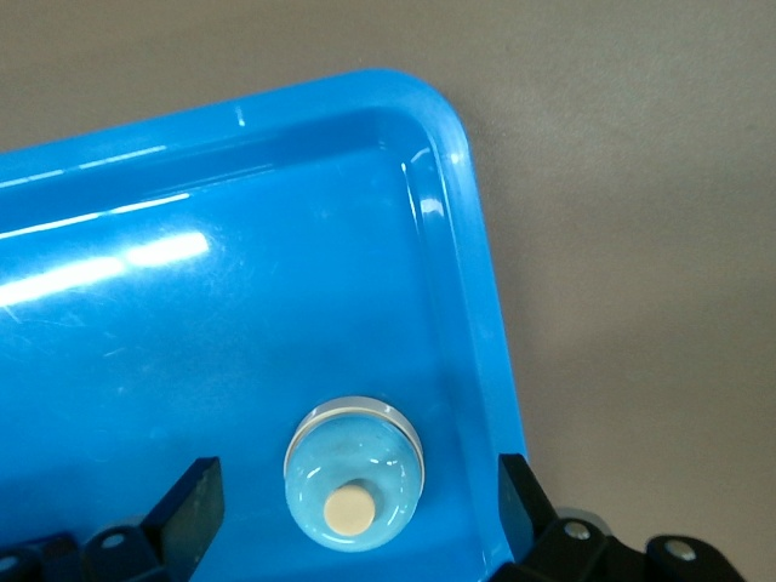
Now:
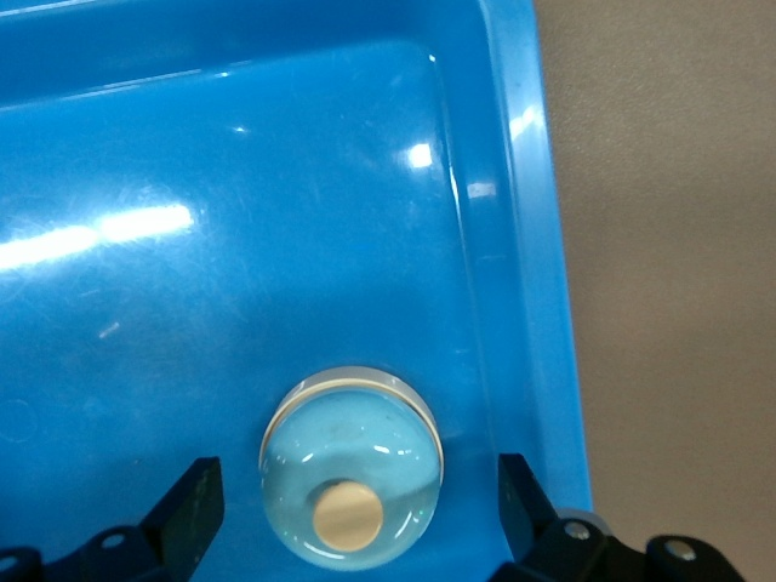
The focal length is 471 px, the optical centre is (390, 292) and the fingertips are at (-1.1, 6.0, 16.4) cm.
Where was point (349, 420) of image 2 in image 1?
[349, 439]
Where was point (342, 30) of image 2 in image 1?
[330, 143]
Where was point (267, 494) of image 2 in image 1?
[291, 497]
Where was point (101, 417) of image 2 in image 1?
[160, 439]
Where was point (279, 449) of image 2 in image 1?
[298, 462]
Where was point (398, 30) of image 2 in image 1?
[371, 141]
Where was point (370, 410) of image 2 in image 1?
[365, 431]
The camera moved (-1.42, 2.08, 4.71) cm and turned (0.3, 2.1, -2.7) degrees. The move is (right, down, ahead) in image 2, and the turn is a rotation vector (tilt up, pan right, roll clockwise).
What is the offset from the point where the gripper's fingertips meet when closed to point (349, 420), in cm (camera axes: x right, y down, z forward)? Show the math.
In image 1: (349, 439)
Lens distortion: small
Without the rotation = (349, 439) rotated by (-0.3, -2.1, 2.7) degrees = (324, 440)
Parallax in x = 324 - 349 = -25 px
Pixels from centre = 324 - 390 = -66 px
Depth = (focal length × move right - pixels from centre × move ahead) / parallax = (471 × (-1.42) - (-66) × 4.71) / (-25) = (-668.82 - (-310.86)) / (-25) = -357.96 / (-25) = 14.3 cm
Right of the camera = (x - centre x) × depth / focal length = (349 - 390) × 14.3 / 471 = -1.2 cm
Down from the camera = (y - centre y) × depth / focal length = (420 - 292) × 14.3 / 471 = 3.9 cm
From the fingertips = (right, down, depth) - fingertips = (-1.2, 3.9, 14.3) - (-1.1, 6.0, 16.4) = (-0.1, -2.1, -2.1) cm
Between the fingers? no
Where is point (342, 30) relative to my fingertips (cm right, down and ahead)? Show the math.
In image 1: (330, 143)
Lens distortion: small
Without the rotation = (330, 143) rotated by (-0.3, -2.1, 2.7) degrees = (320, 142)
Parallax in y = 142 - 30 = 112 px
Pixels from centre = 142 - 292 = -150 px
Depth = (focal length × move down - pixels from centre × move ahead) / parallax = (471 × 2.08 - (-150) × 4.71) / 112 = (979.68 - (-706.5)) / 112 = 1686.18 / 112 = 15.1 cm
Right of the camera = (x - centre x) × depth / focal length = (342 - 390) × 15.1 / 471 = -1.5 cm
Down from the camera = (y - centre y) × depth / focal length = (30 - 292) × 15.1 / 471 = -8.4 cm
From the fingertips = (right, down, depth) - fingertips = (-1.5, -8.4, 15.1) - (-1.1, 6.0, 16.4) = (-0.4, -14.4, -1.3) cm
Between the fingers? no
